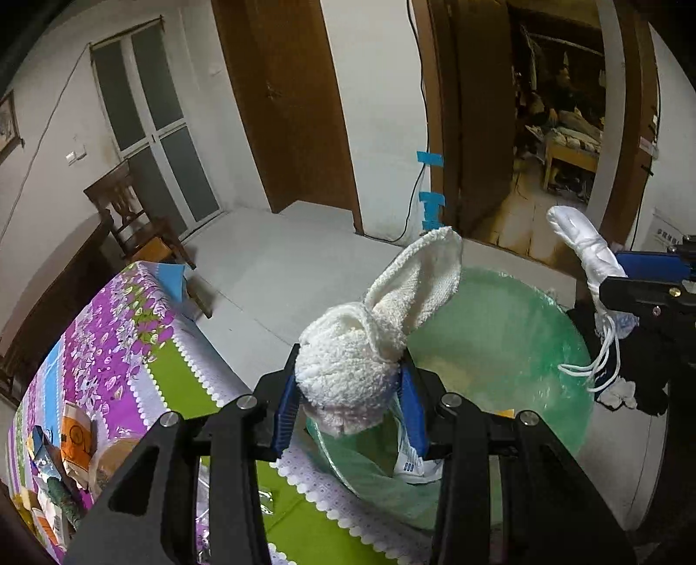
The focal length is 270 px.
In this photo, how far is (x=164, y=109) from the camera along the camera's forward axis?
1402 mm

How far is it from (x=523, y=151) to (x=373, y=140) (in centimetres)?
228.2

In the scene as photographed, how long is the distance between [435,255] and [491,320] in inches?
7.55

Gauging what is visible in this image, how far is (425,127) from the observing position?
0.90m

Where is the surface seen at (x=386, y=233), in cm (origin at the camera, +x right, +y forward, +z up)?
(20.0, 145.0, 30.0)

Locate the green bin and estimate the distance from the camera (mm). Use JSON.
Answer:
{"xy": [500, 348], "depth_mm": 261}

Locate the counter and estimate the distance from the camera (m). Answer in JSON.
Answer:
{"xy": [174, 378], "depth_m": 0.198}

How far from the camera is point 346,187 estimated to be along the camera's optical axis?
1.69 m

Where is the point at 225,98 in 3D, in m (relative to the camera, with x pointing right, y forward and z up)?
(-0.912, 1.420, 1.380)

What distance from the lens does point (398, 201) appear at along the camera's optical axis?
125.3cm

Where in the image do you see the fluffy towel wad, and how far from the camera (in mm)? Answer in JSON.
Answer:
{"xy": [357, 374], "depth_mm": 87}

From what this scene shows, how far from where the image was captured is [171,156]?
1.66 metres

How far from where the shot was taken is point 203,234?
205.9 centimetres

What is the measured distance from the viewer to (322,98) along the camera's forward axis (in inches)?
50.36

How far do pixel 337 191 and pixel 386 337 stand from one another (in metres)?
1.80

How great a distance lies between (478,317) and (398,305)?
7.90 inches

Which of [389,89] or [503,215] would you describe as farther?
[503,215]

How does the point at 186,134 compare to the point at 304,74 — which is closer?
the point at 304,74

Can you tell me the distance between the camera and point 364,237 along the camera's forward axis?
5.180 ft

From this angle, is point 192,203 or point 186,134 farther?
point 192,203
